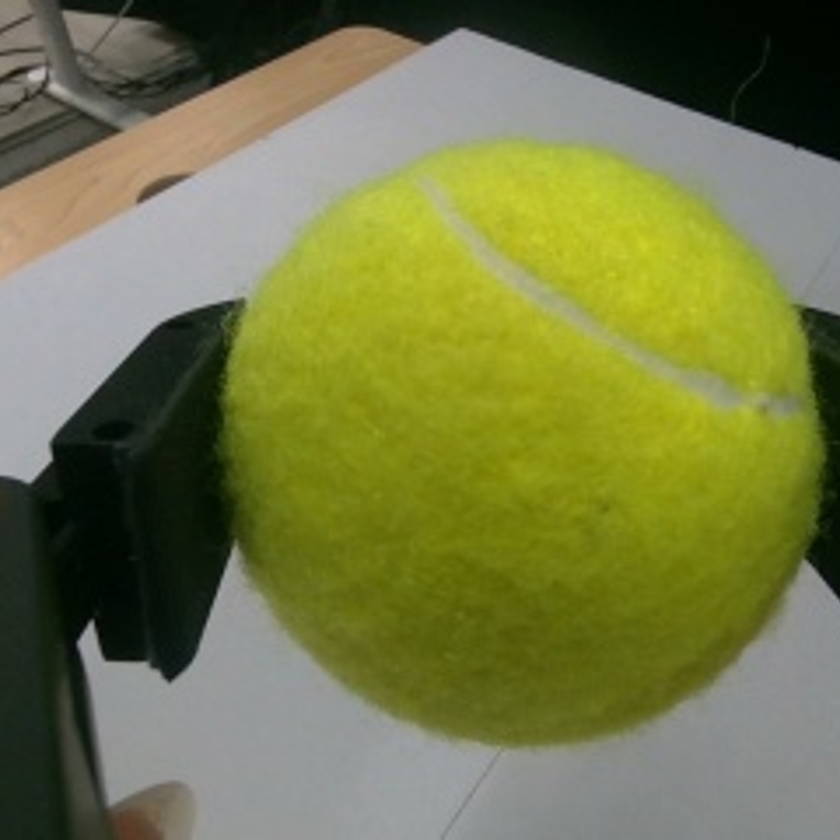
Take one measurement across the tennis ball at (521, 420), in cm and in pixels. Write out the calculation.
Actual size ~ 6.5 cm
Edges: (521, 141), (521, 743)
Size in the image = 743 - 141 = 602 px
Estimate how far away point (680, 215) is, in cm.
8.1
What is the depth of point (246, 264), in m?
0.361
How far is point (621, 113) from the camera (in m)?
0.477
